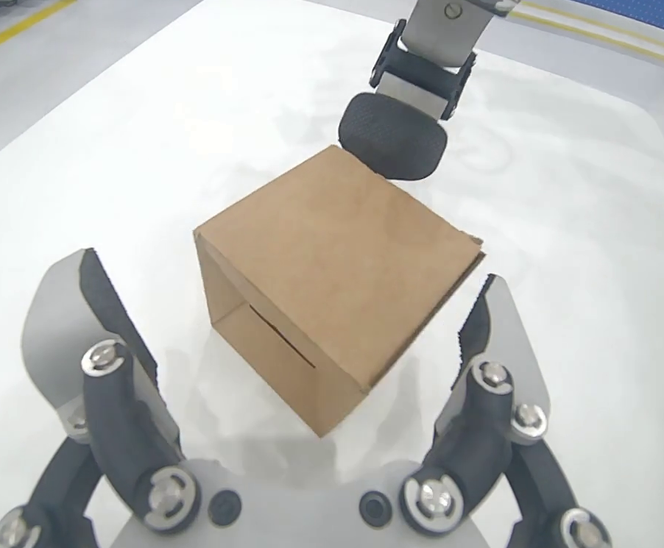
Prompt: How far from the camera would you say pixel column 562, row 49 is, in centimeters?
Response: 212.1 cm, roughly.

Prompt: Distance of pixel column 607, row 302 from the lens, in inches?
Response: Close to 9.9 in.

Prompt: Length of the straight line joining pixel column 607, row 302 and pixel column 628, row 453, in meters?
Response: It's about 0.103 m.

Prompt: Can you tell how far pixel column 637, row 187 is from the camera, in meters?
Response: 0.346 m or so.

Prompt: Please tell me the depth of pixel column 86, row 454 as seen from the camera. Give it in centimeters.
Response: Somewhere near 7.1 cm.

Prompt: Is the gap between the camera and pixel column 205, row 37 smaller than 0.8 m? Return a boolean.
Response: True

